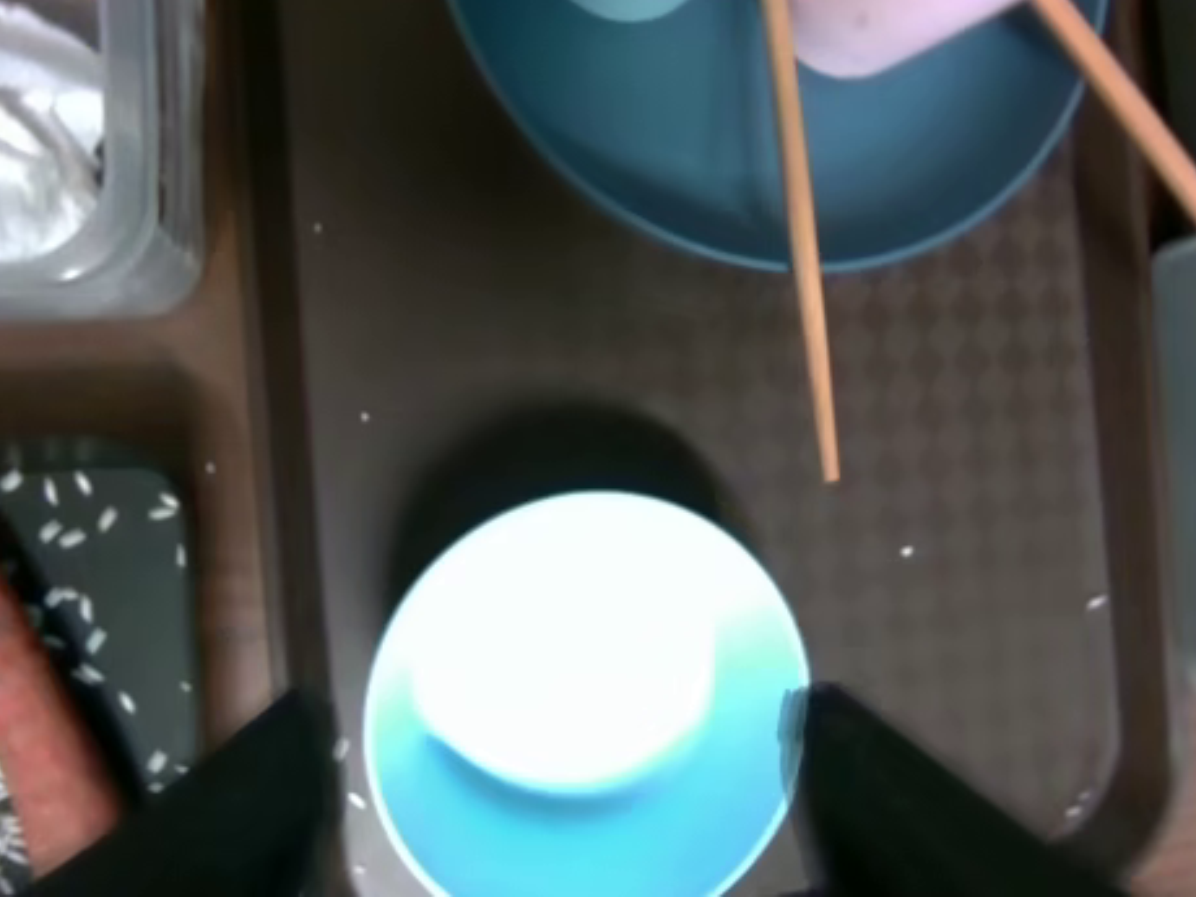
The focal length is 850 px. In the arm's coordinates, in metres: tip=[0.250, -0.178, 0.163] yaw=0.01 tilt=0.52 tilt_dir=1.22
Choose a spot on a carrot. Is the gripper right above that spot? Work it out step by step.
Carrot: pixel (66, 802)
Where the gripper would land: (455, 577)
Error right in the image: about -0.100 m
Error up in the image: about -0.062 m
Image right, in the arm's axes = (cos(yaw), sin(yaw)) = (cos(0.01), sin(0.01)) = (1.000, 0.010)
Image up, in the arm's axes = (-sin(yaw), cos(yaw)) = (-0.010, 1.000)
Move = error right * image right + error up * image up = -0.100 * (1.000, 0.010) + (-0.062) * (-0.010, 1.000) = (-0.099, -0.063) m
New position = tip + move = (0.250, -0.178) + (-0.099, -0.063) = (0.151, -0.241) m
Length of the move = sqrt((-0.099)^2 + (-0.063)^2) = 0.117 m
Lined up (within 0.02 m)? 0.117 >= 0.02, so no
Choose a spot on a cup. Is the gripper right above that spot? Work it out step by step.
Cup: pixel (880, 11)
Where the gripper would land: (455, 577)
Error right in the image: about 0.111 m
Error up in the image: about 0.152 m
Image right, in the arm's axes = (cos(yaw), sin(yaw)) = (cos(0.01), sin(0.01)) = (1.000, 0.010)
Image up, in the arm's axes = (-sin(yaw), cos(yaw)) = (-0.010, 1.000)
Move = error right * image right + error up * image up = 0.111 * (1.000, 0.010) + 0.152 * (-0.010, 1.000) = (0.109, 0.153) m
New position = tip + move = (0.250, -0.178) + (0.109, 0.153) = (0.359, -0.025) m
Length of the move = sqrt(0.109^2 + 0.153^2) = 0.188 m
Lined up (within 0.02 m)? 0.188 >= 0.02, so no
